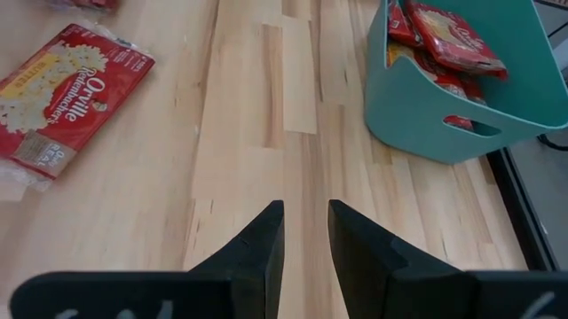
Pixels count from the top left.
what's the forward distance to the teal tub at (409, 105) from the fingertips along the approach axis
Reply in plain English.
The along-axis distance from the fingertips to the teal tub at (409, 105) works out to 0.198 metres.
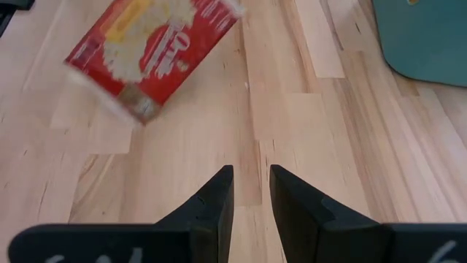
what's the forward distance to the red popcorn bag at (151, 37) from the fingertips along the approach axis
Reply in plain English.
The along-axis distance from the fingertips to the red popcorn bag at (151, 37) works out to 0.143 metres.
